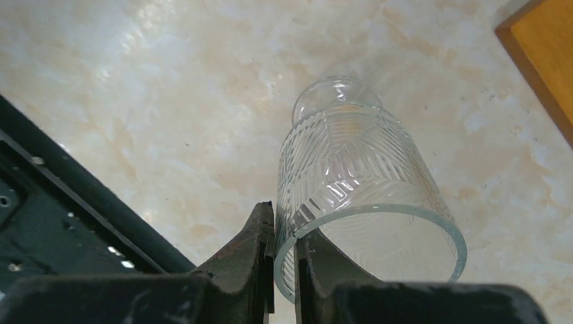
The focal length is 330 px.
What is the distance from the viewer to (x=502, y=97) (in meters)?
0.23

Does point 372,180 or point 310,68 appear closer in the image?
point 372,180

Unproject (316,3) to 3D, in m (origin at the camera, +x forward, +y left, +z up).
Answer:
(0.218, -0.020, 0.105)

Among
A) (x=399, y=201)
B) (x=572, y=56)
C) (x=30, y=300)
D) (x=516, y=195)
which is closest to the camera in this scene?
(x=30, y=300)

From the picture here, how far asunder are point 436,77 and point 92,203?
0.958 feet

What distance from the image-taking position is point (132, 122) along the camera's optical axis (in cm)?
25.5

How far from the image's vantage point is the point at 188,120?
9.85 inches

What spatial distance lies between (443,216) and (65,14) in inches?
10.77

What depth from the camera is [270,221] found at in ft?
0.38

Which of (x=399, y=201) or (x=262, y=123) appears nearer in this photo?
(x=399, y=201)

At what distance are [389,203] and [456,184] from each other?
0.556 ft

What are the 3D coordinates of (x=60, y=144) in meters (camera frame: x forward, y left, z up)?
(0.265, 0.181, 0.014)

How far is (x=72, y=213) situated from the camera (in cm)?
28.3

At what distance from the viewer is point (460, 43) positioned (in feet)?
0.71

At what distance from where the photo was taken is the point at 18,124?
27.1 centimetres

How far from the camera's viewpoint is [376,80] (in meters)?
0.23

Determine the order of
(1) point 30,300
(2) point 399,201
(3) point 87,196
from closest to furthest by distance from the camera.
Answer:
(1) point 30,300 → (2) point 399,201 → (3) point 87,196

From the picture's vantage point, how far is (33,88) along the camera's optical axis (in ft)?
0.83

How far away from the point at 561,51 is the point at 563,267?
176mm

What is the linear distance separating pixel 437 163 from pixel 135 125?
231 mm

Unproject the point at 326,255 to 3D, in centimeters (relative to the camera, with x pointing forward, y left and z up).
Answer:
(8.6, -1.1, -2.4)

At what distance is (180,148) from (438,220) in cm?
20.1
